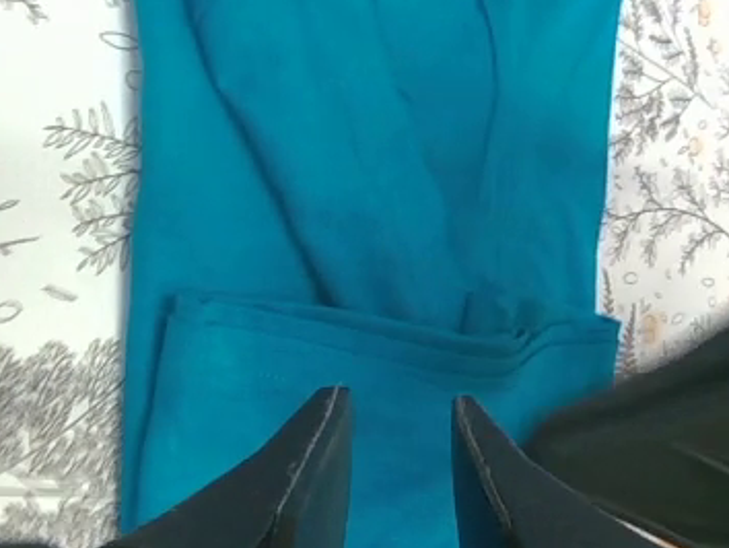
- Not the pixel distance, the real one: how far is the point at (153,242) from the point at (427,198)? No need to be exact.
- 10 centimetres
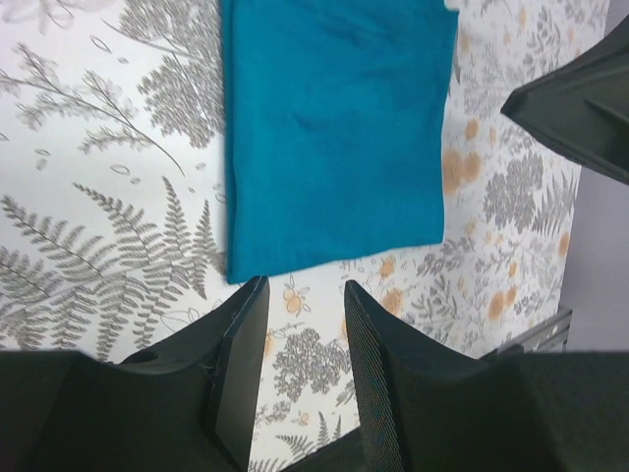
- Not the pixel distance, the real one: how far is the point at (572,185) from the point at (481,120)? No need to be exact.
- 30 centimetres
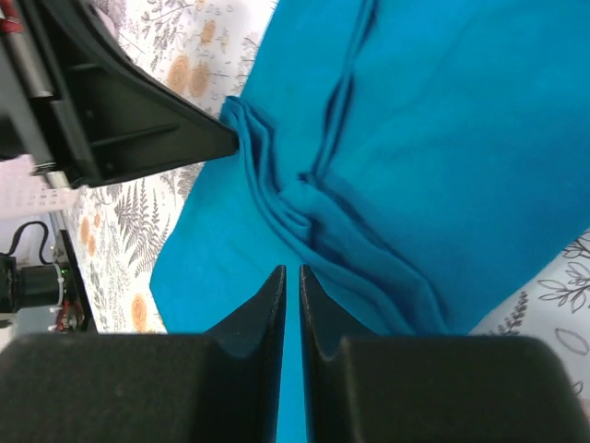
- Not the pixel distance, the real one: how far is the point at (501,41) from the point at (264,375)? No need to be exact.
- 15 centimetres
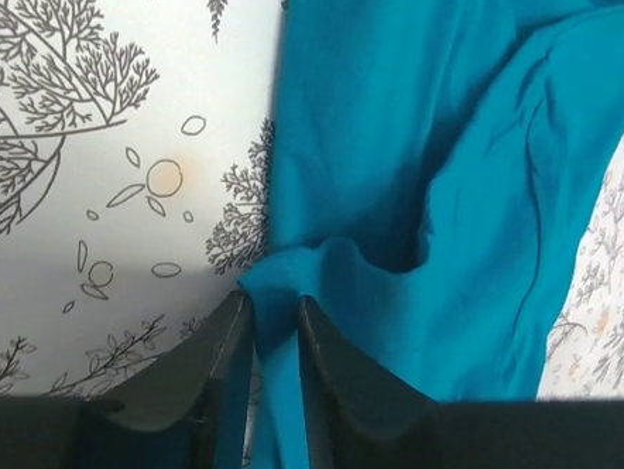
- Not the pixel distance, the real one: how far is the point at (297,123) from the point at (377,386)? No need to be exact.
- 8 centimetres
